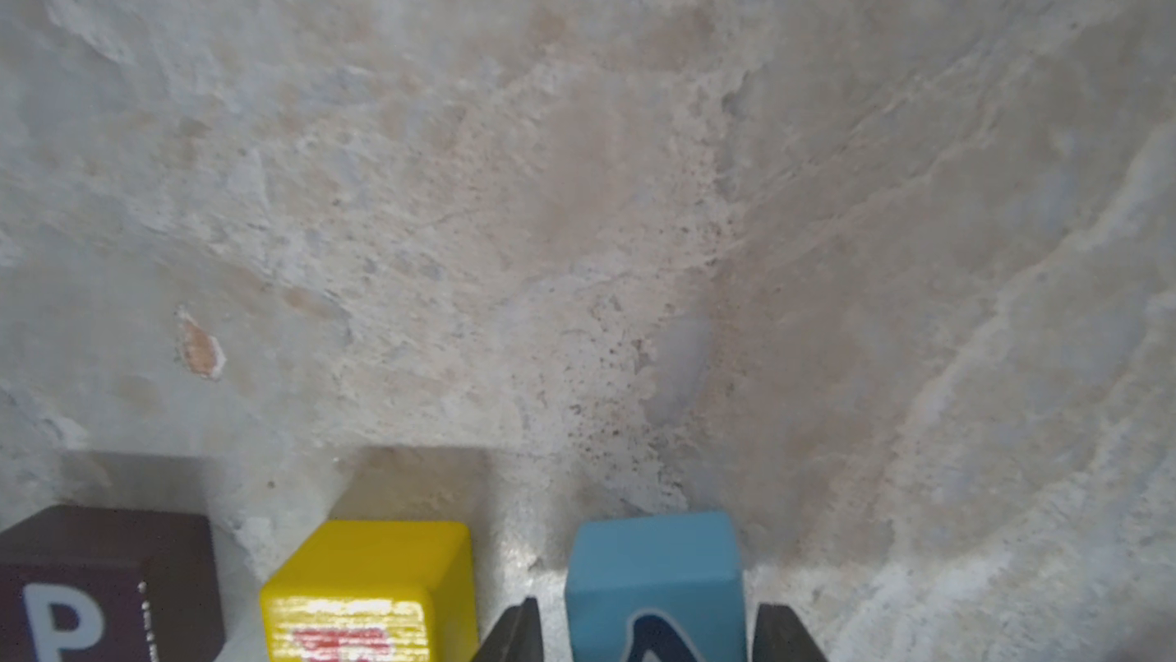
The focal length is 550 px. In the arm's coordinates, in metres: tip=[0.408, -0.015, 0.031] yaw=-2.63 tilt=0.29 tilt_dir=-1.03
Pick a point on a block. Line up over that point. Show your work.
Block: at (656, 603)
Going straight down, the gripper lands at: (649, 632)
Error right in the image: about 0.002 m
Error up in the image: about 0.007 m
Image right, in the arm's axes = (cos(yaw), sin(yaw)) = (cos(-2.63), sin(-2.63)) = (-0.872, -0.490)
Image up, in the arm's axes = (-sin(yaw), cos(yaw)) = (0.490, -0.872)
Move = error right * image right + error up * image up = 0.002 * (-0.872, -0.490) + 0.007 * (0.490, -0.872) = (0.002, -0.007) m
Target = tip + move = (0.408, -0.015) + (0.002, -0.007) = (0.410, -0.022) m
Length of the move = sqrt(0.002^2 + (-0.007)^2) = 0.007 m
Lined up before moving (within 0.02 m)? 0.007 < 0.02, so yes
